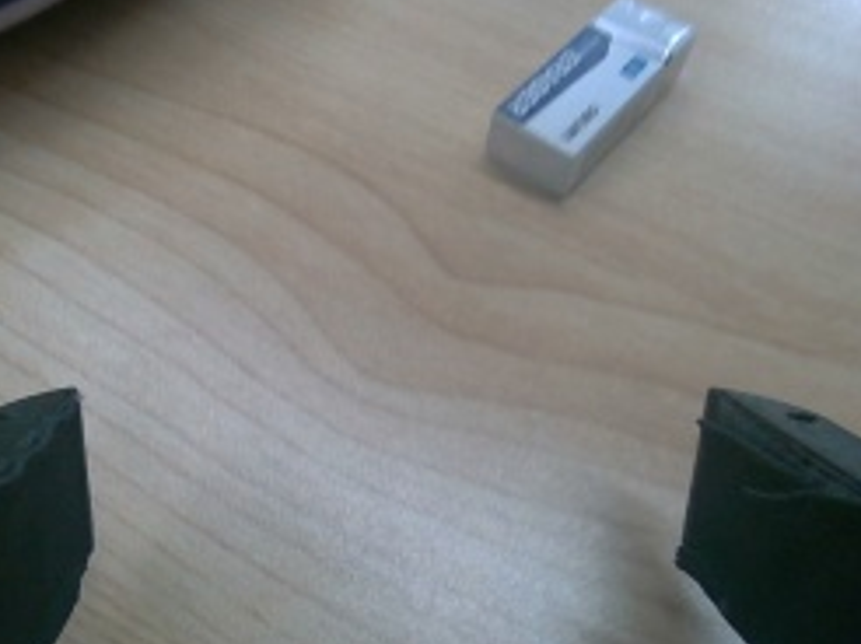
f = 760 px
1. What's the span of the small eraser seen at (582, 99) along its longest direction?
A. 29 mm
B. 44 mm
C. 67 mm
B
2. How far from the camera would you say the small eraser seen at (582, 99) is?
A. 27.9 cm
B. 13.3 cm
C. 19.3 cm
B
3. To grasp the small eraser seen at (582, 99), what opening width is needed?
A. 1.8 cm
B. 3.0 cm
A
